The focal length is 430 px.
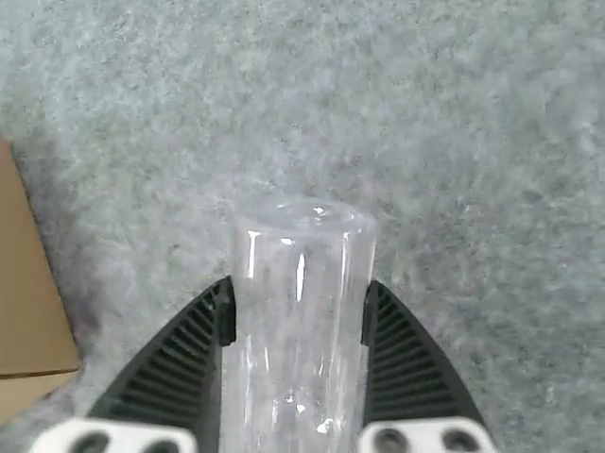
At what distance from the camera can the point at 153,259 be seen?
21.5 centimetres

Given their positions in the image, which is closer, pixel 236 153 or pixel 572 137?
pixel 572 137

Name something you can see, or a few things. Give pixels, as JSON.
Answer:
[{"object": "clear bottle", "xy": [301, 340]}]

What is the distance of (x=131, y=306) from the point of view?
212 millimetres

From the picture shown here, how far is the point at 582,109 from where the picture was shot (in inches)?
6.90

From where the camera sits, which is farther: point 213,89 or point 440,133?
point 213,89

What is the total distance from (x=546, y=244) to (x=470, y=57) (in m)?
0.092

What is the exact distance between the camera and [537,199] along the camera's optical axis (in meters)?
0.171

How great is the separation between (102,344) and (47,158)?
0.121m

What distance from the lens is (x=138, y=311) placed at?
0.210 meters

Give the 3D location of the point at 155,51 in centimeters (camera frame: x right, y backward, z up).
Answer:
(-9.2, -25.2, 10.4)

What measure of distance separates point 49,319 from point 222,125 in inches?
5.07

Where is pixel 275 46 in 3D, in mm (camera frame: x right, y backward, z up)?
(-20, -228, 97)

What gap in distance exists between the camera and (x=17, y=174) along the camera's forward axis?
0.839ft

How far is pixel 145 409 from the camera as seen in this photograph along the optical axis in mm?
82

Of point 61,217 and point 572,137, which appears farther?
point 61,217

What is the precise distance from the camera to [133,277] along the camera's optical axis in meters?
0.215
